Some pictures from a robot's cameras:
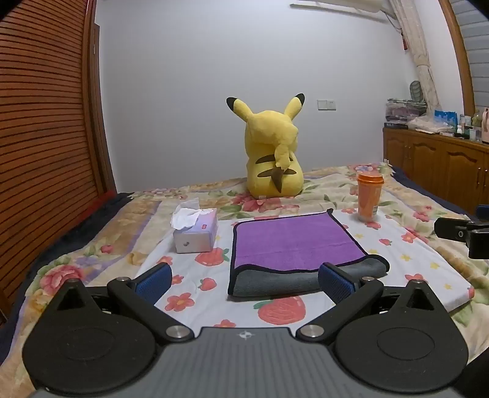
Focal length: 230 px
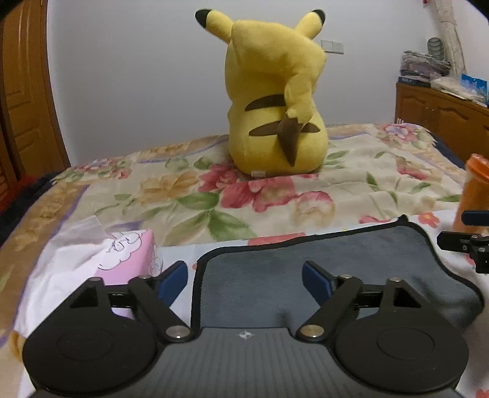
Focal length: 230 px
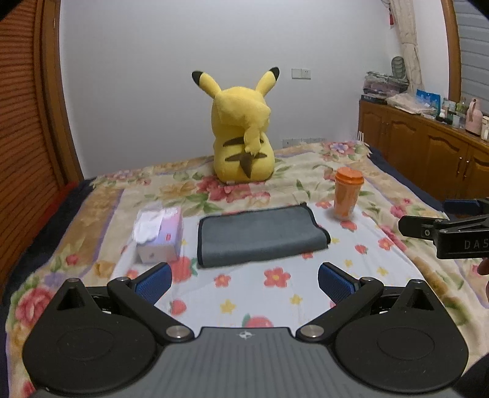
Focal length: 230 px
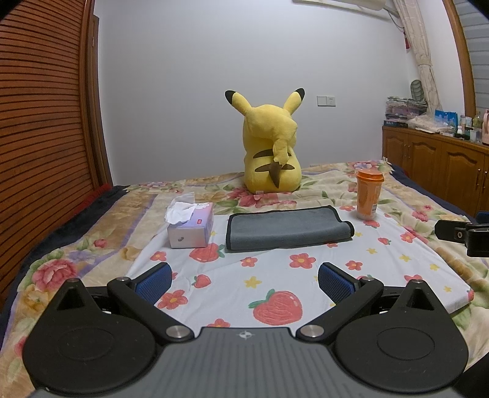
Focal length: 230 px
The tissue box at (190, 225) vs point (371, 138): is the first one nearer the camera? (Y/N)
Y
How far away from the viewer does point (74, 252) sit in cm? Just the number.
46.2
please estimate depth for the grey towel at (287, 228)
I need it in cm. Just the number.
54.8
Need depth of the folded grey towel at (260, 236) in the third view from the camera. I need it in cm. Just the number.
53.5
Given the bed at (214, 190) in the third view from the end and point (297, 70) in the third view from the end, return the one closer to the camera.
point (297, 70) in the third view from the end
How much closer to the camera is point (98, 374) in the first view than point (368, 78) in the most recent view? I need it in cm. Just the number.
156.2
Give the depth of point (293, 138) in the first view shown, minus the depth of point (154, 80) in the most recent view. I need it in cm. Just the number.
-71.2
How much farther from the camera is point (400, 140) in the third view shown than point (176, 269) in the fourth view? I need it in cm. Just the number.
92.2
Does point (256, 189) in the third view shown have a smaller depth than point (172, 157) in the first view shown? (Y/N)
Y
